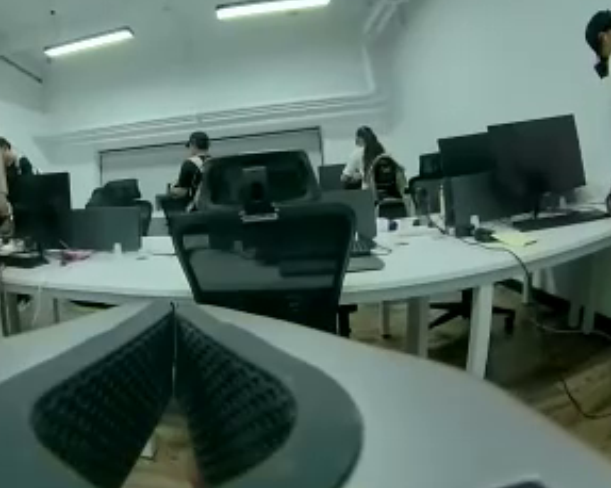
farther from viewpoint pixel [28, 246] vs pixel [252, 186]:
pixel [28, 246]
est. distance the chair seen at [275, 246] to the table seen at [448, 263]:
63 cm
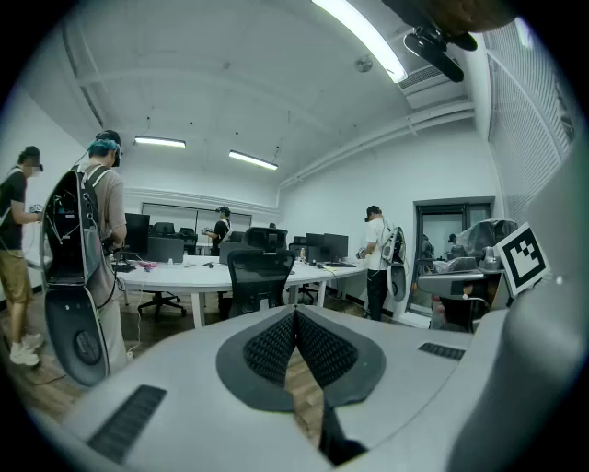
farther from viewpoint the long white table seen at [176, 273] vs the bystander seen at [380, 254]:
the bystander
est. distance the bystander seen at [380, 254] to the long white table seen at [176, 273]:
210 cm
